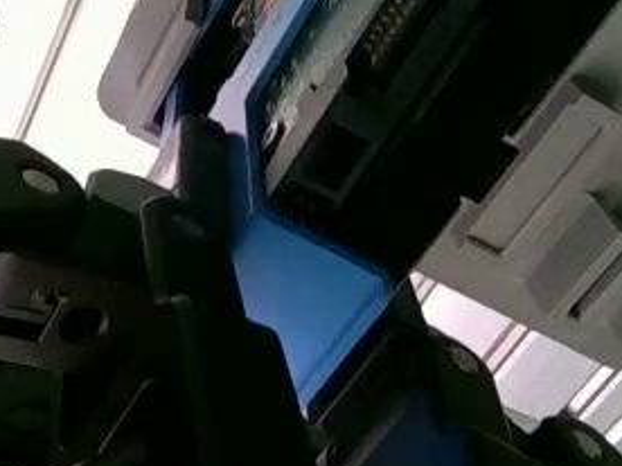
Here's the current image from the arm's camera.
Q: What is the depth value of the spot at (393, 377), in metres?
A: ~0.125m
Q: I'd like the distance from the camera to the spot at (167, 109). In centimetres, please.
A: ~24.2cm
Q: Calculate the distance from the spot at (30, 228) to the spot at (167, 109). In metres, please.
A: ~0.147m
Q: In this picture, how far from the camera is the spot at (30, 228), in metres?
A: ~0.099m
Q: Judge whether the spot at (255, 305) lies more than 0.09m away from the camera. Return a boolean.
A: True
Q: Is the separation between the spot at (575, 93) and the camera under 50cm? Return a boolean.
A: True
